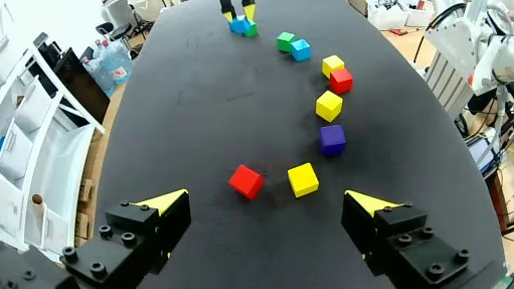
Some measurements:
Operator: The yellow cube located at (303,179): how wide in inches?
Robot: 1.3 inches
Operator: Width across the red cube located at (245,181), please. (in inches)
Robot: 1.5 inches
